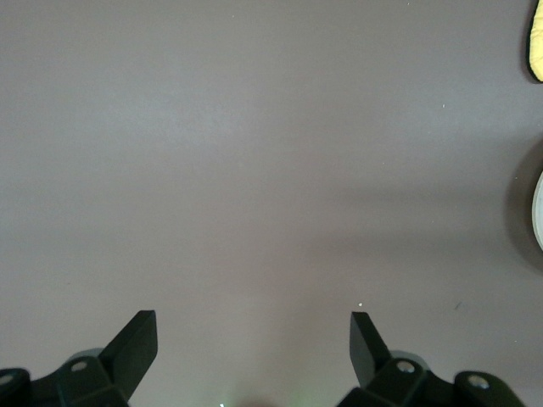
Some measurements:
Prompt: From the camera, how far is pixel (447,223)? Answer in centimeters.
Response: Approx. 60.5 centimeters

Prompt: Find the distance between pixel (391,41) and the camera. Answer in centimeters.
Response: Approx. 55.4 centimeters

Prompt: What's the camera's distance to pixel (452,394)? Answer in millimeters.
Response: Approx. 98 millimeters

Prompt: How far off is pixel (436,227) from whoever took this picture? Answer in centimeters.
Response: Approx. 60.7 centimeters

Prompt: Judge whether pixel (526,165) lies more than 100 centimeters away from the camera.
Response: No

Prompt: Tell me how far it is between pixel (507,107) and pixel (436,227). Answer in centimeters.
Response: Approx. 24.0 centimeters

